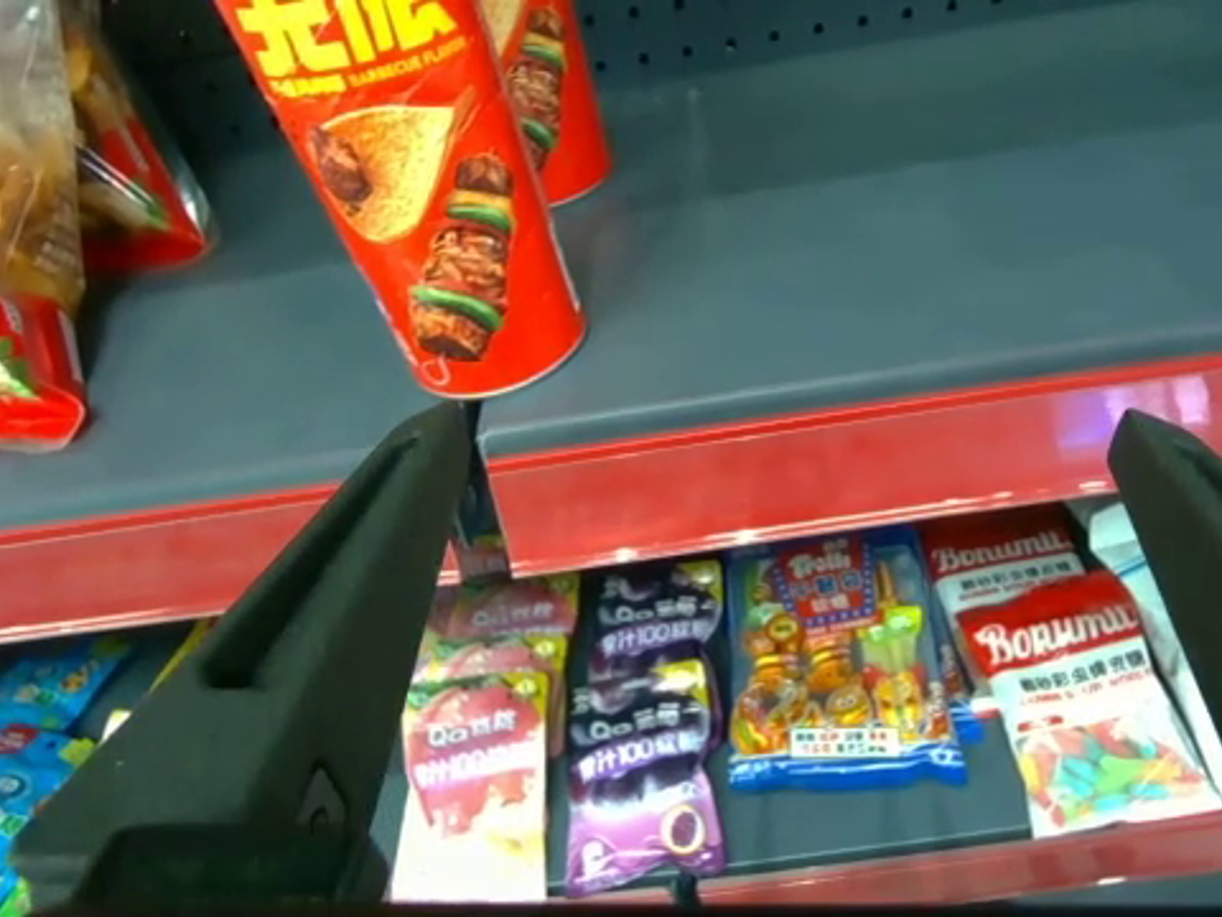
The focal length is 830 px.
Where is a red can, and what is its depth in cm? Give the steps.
Position in the image: (441, 177)
Edges: (332, 212), (515, 117)
Span in pixels = √((515 - 332)² + (212 - 117)²) = 206 px
True span ≈ 5.8 cm
Distance = focal length · true span / span in pixels = 830 · 5.8 / 206 = 23.4 cm
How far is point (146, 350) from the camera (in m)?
0.33
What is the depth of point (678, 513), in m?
0.26
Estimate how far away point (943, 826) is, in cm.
54.1
